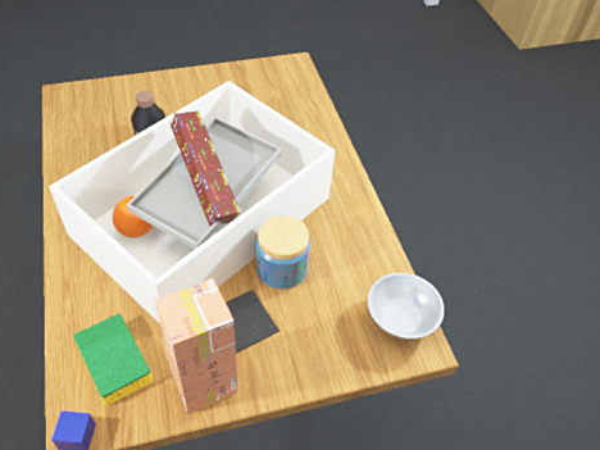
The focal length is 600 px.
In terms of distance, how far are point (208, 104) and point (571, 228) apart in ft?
4.32

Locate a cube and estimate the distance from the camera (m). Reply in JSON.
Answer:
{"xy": [73, 431], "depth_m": 0.776}

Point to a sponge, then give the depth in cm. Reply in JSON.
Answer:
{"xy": [113, 358], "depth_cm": 84.9}

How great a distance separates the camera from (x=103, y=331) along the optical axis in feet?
2.87

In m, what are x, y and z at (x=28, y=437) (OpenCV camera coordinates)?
(-0.632, 0.496, 1.405)

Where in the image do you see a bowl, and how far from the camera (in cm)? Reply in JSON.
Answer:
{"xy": [405, 307], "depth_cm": 96.3}

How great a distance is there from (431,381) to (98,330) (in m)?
0.95

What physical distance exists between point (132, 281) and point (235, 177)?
0.24 m

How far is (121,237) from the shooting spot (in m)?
1.02

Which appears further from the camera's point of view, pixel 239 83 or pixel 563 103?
pixel 563 103

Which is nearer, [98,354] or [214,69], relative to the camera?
[98,354]

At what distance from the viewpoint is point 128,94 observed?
126.5 cm

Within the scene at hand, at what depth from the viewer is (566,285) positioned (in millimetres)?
1764

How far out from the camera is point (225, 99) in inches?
44.38

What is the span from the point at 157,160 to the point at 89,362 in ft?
1.28

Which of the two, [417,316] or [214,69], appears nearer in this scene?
[417,316]

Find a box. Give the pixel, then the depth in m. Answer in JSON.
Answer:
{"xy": [204, 168], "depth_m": 0.954}

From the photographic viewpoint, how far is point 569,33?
2.52 m

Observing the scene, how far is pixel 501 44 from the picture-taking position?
2.53m

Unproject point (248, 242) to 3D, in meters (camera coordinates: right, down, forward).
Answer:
(-0.083, 0.029, 0.965)

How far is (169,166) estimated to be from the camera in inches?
39.79
